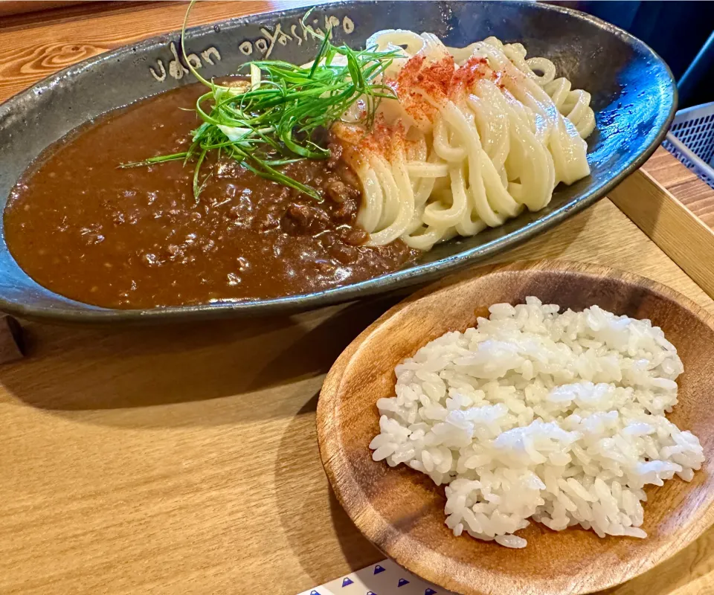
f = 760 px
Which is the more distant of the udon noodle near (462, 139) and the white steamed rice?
the udon noodle
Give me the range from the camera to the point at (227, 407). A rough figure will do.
30 cm
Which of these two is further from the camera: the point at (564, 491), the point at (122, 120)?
the point at (122, 120)
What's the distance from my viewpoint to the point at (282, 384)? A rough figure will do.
31 cm
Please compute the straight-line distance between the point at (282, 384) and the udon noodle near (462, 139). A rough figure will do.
14 cm
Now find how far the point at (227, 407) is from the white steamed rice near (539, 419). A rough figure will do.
12 cm
